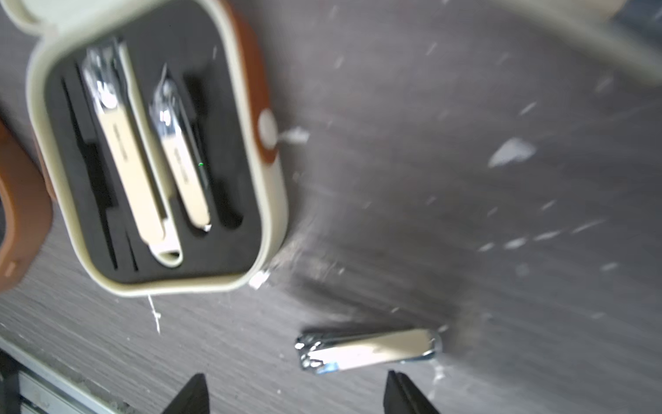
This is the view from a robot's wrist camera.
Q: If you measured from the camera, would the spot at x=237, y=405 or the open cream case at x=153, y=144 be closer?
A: spot at x=237, y=405
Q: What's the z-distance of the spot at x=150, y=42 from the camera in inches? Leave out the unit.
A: 4.2
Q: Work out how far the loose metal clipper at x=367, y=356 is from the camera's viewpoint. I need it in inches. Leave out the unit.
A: 4.9
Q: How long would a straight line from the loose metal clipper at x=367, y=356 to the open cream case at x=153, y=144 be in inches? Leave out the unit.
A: 4.7
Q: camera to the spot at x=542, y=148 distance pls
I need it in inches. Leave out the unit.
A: 3.8
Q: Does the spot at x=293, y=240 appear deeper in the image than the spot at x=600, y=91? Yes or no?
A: yes
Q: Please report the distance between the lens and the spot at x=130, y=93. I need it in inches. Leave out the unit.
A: 4.4
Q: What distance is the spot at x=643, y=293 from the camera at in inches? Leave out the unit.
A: 3.9
